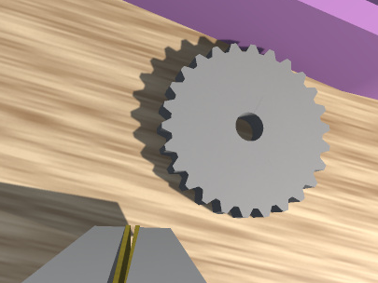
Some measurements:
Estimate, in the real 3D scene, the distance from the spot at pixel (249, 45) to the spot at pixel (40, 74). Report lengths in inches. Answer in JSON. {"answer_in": 2.2}
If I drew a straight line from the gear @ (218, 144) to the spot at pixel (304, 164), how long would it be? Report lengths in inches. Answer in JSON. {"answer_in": 0.9}
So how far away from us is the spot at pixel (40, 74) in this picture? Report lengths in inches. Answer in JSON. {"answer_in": 4.1}
